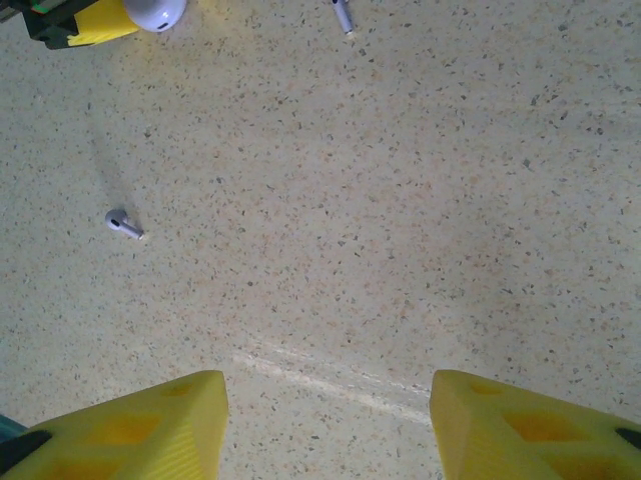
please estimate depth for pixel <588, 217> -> 19.5 centimeters
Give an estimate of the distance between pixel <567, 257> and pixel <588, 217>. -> 2.2 centimeters
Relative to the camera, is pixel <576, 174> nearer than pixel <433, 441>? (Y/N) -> Y
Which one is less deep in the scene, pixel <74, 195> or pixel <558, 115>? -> Pixel <558, 115>
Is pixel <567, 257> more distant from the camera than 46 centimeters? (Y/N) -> N
